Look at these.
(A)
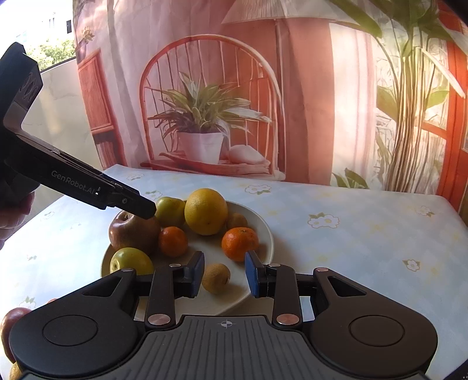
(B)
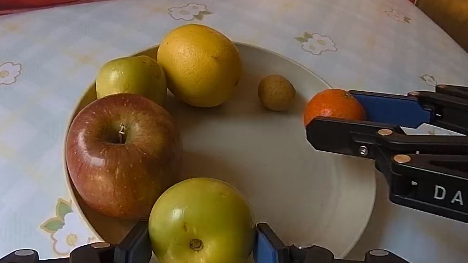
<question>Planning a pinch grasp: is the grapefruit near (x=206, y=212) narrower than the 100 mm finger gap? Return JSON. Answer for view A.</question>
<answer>{"value": true}</answer>
